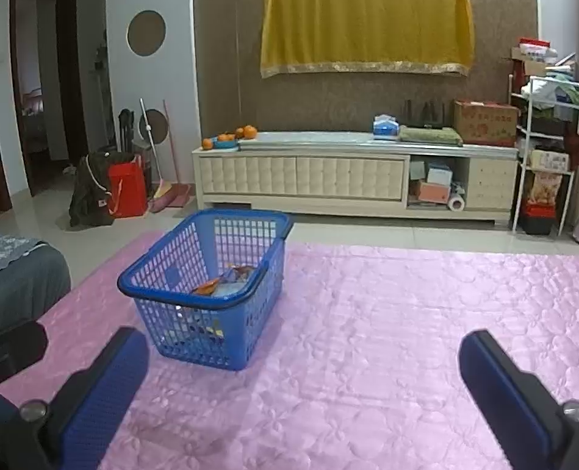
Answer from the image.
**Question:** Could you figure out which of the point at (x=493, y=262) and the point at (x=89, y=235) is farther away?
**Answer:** The point at (x=89, y=235)

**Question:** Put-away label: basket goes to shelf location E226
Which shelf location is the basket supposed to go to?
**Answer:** The basket should go to shelf location E226.

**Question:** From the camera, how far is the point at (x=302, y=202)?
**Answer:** 1.93m

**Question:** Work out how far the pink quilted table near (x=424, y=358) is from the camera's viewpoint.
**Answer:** 0.45m

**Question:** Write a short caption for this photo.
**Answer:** Blue basket on a pink quilted cover

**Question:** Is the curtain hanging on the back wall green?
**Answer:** No, it's yellow.

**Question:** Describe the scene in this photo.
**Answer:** A blue plastic basket with some items inside sits on a surface with a pink quilted cover. Behind it is a long, low cabinet with oranges and boxes on top, below a yellow curtain. Bags and cleaning tools stand on the left, and a white shelf rack stands on the right.

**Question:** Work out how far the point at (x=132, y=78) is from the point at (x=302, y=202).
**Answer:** 1.41m

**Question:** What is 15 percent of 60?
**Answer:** It's 9.

